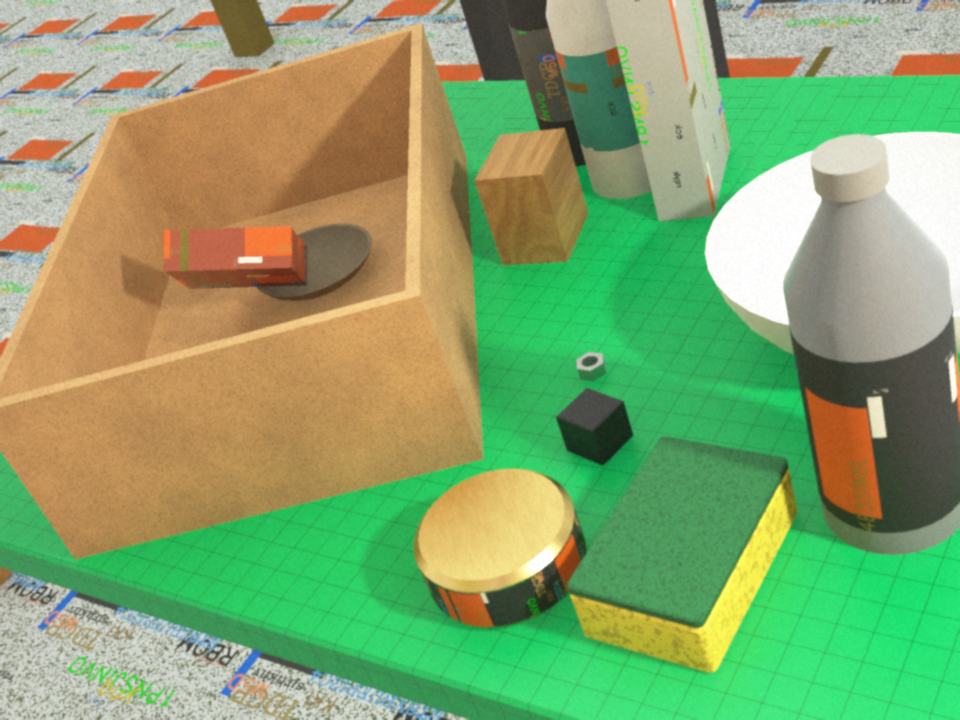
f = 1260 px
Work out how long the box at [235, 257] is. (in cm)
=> 10.0
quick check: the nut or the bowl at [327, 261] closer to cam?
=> nut
